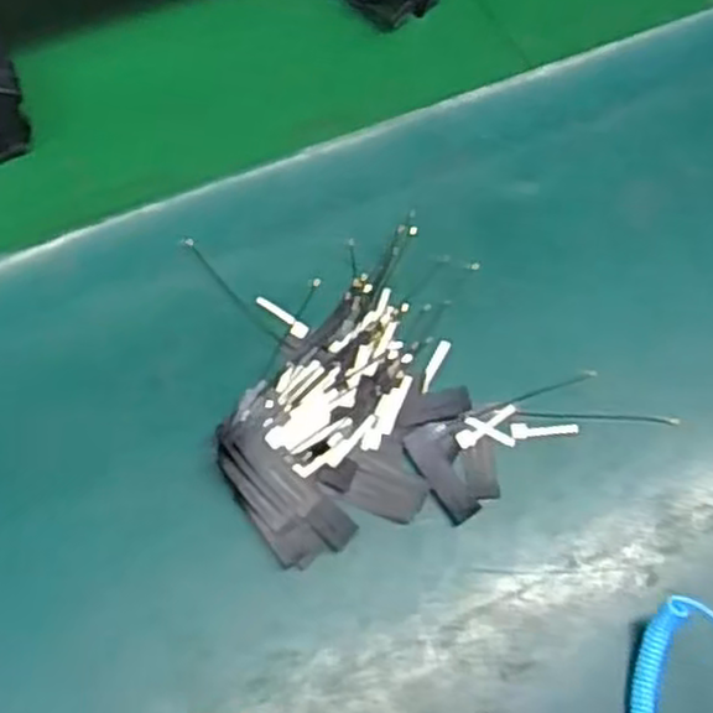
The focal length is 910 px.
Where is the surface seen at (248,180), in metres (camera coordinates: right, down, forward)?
(-0.053, -0.086, 0.438)

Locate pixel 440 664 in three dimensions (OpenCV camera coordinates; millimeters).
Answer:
(31, 117, 368)

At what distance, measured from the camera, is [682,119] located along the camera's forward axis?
47.2 cm

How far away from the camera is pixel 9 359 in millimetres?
390

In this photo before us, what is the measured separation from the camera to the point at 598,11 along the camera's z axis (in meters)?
0.523

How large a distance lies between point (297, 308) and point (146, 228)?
8.1cm

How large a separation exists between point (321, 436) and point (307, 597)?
0.066 m

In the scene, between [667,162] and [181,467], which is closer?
[181,467]

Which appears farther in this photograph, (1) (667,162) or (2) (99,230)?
(1) (667,162)

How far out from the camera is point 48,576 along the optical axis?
37.7cm

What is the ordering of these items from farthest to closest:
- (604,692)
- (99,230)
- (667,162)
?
(667,162) → (99,230) → (604,692)

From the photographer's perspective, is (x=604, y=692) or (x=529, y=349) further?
(x=529, y=349)

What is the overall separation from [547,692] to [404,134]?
0.851 ft

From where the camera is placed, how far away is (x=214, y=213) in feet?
1.421

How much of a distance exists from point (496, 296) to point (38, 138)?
0.245 metres

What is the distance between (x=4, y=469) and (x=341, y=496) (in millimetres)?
143

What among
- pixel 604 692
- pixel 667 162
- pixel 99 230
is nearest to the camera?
pixel 604 692

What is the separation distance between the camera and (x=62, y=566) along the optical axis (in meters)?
0.378

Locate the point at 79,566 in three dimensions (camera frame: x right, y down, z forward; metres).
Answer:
(-0.114, 0.086, 0.379)

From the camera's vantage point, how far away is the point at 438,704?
36.2 cm

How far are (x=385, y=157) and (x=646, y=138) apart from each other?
133mm

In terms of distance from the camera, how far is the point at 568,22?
52.1cm

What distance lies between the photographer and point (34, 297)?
1.311ft
